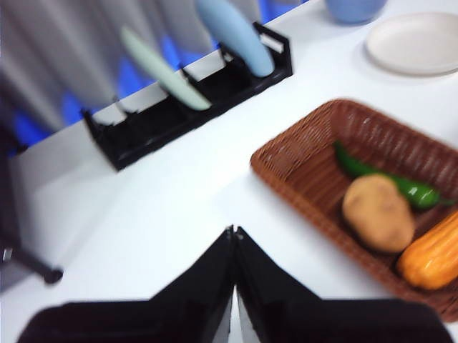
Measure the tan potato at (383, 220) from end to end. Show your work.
Physical span ~ 9.0 cm
Edges: (355, 180), (403, 249)
Span in the image = sqrt((403 - 355)**2 + (249 - 180)**2) = 84 px
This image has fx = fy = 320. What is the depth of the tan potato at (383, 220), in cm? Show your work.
Distance = focal length * physical span / span in the image = 320 * 9.0 / 84 = 34.3 cm
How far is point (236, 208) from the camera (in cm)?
47.9
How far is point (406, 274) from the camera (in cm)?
32.9
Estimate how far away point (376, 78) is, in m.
0.60
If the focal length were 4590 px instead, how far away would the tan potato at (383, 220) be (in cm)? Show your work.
Distance = focal length * physical span / span in the image = 4590 * 9.0 / 84 = 491.8 cm
